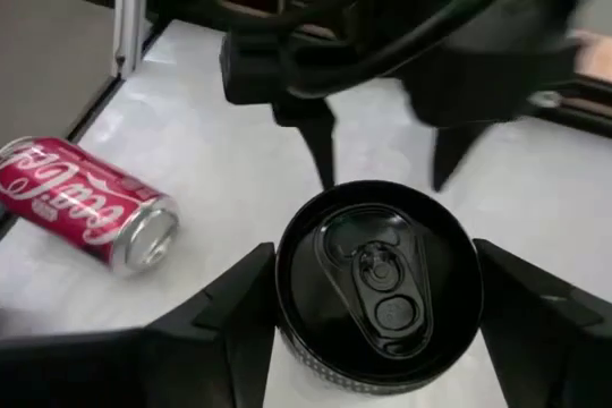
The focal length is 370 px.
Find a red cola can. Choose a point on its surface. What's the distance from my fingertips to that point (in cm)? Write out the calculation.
Where the fingertips would meet: pixel (374, 267), depth: about 10.9 cm
Red cola can: pixel (79, 204), depth: about 25.4 cm
Ahead = object depth - fingertip depth = 25.4 - 10.9 = 14.5 cm
Right of the fingertips: about -19.0 cm
Down from the fingertips: about -1.9 cm
Total distance = sqrt(ahead^2 + right^2 + down^2) = sqrt(14.5^2 + (-19.0)^2 + (-1.9)^2) = 24.0 cm
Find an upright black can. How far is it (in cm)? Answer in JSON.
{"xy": [376, 283], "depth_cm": 9.5}
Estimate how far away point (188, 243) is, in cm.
31.2
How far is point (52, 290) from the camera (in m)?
0.282
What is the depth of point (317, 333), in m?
0.090
